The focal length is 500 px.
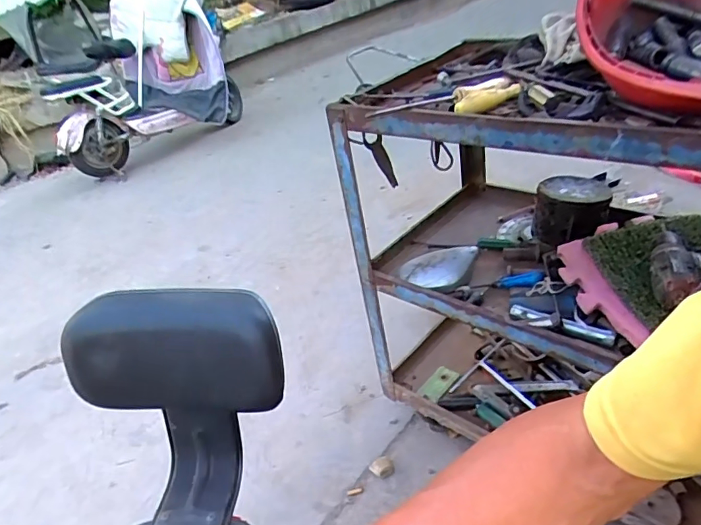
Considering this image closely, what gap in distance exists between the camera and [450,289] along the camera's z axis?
33.72 inches

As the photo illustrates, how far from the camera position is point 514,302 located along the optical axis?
78.6 cm

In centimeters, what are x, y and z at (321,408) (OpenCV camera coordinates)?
(-6.8, 34.6, 116.9)

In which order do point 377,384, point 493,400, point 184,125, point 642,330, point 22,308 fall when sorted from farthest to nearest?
point 184,125
point 22,308
point 377,384
point 493,400
point 642,330

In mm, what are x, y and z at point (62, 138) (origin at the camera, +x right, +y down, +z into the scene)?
(-1301, -560, 2234)

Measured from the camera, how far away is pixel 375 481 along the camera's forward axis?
999mm

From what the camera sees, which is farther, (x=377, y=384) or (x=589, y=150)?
(x=377, y=384)

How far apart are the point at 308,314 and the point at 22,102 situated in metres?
1.896

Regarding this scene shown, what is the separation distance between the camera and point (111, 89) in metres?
2.200

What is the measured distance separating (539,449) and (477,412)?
0.646 metres

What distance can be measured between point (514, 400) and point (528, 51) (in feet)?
2.105

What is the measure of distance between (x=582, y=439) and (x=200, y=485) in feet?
1.059

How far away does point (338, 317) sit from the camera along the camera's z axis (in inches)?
57.71

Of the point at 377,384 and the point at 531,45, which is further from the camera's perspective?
the point at 377,384

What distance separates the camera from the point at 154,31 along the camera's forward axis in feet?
6.745

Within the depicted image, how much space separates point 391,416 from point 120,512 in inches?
23.81

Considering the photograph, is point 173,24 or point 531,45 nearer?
point 531,45

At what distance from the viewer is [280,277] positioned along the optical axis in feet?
5.564

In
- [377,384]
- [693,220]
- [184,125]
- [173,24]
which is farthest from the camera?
[184,125]

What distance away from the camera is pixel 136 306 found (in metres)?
0.398

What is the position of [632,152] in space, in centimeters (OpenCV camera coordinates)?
(28.1, -10.9, 49.2)

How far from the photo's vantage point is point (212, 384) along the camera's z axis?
392 millimetres

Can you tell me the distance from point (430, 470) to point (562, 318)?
0.464 metres
